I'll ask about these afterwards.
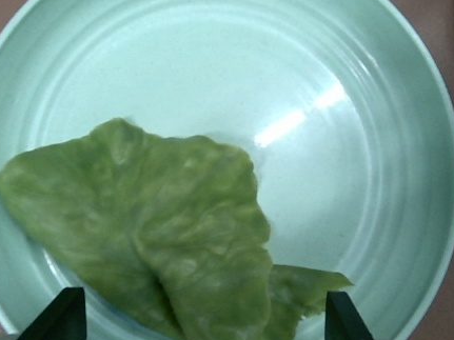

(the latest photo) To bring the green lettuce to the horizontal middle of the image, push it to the right.
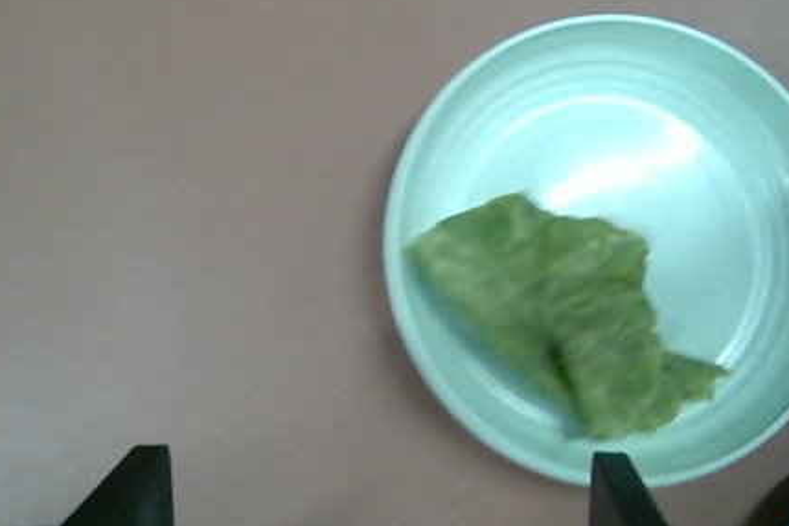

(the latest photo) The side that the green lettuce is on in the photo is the right.
